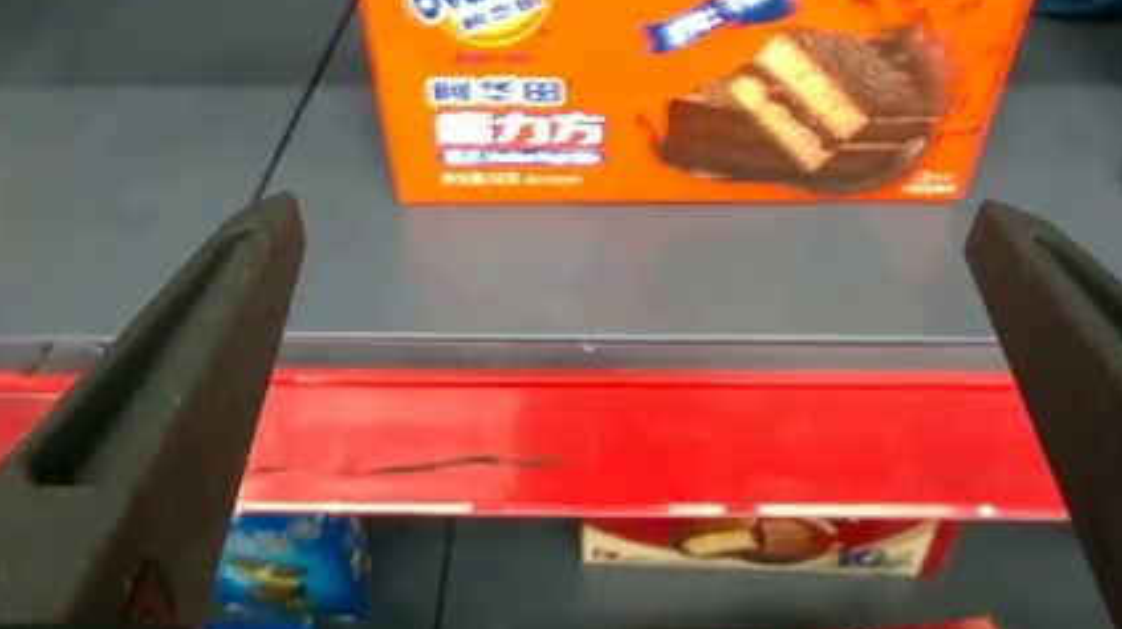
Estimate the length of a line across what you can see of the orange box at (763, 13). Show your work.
True span ≈ 18.6 cm
Opposite edges: (365, 17), (1028, 11)
Apparent span = √((1028 - 365)² + (17 - 11)²) = 663 px
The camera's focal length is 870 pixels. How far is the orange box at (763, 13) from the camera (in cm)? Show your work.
Distance = focal length · true span / apparent span = 870 · 18.6 / 663 = 24.4 cm
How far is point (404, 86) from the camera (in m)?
0.258
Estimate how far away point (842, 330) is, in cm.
24.1
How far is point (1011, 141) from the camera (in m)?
0.310
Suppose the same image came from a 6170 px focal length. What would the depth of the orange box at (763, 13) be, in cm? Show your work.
Distance = focal length · true span / apparent span = 6170 · 18.6 / 663 = 173.1 cm
